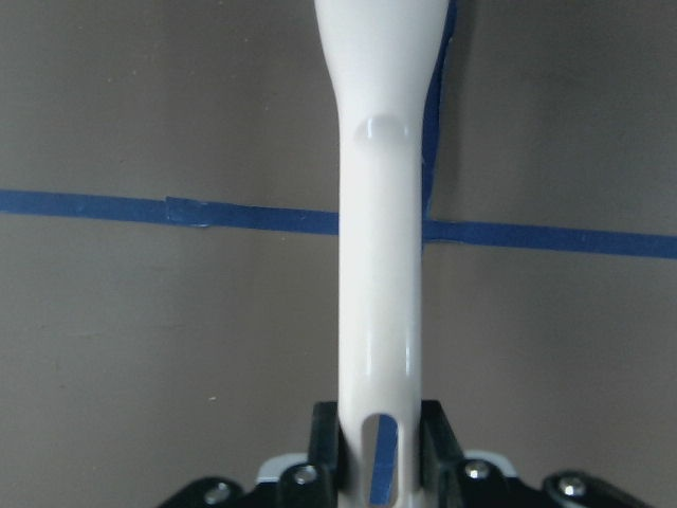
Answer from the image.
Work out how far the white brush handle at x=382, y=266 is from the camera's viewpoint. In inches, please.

Maybe 5.4 in.

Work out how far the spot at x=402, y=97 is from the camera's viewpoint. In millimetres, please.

The camera is 141 mm from the spot at x=402, y=97.

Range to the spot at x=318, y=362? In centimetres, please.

Roughly 22.3 cm.

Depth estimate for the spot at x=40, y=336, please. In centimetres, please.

21.9 cm, roughly.

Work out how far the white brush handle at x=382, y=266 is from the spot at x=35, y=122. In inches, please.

6.0 in or so.

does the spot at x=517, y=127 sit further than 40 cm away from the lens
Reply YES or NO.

NO

